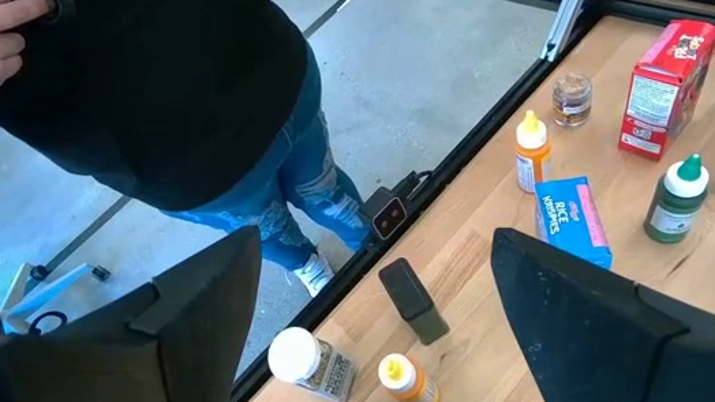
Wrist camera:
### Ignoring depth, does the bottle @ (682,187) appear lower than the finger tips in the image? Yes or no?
no

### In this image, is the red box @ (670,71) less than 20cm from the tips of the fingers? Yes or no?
no

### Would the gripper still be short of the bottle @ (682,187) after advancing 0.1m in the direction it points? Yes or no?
yes

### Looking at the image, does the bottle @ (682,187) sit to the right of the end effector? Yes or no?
yes

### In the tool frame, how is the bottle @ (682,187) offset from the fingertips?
right: 26.8cm / down: 8.1cm / forward: 23.4cm

